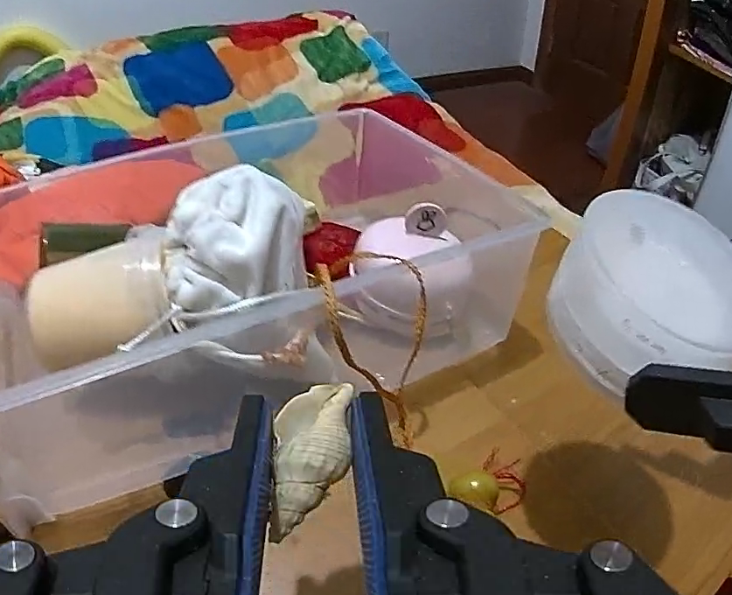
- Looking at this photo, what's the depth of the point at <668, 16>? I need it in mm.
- 1120 mm
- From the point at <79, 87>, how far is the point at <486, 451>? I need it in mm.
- 812 mm
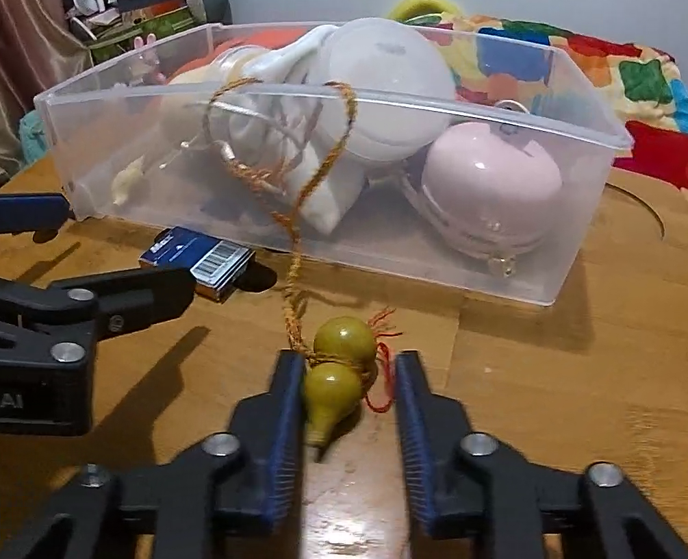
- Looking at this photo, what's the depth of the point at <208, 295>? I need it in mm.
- 160 mm
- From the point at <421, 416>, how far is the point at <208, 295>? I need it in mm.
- 102 mm
